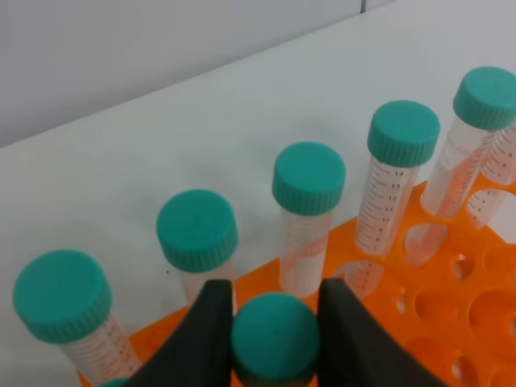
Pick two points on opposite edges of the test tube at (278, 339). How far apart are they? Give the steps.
Real size ≈ 1.8 cm
Edge pixels: (231, 339), (319, 339)
Size in pixels = 319 − 231 = 88 px
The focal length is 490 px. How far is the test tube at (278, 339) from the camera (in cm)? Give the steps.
Distance from the camera = focal length × real size ÷ size in pixels = 490 × 1.8 ÷ 88 = 10.0 cm
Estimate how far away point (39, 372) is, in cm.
23.5
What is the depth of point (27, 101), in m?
0.379
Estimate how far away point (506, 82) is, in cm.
13.6
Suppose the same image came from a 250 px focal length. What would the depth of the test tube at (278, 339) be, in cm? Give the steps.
Distance from the camera = focal length × real size ÷ size in pixels = 250 × 1.8 ÷ 88 = 5.1 cm
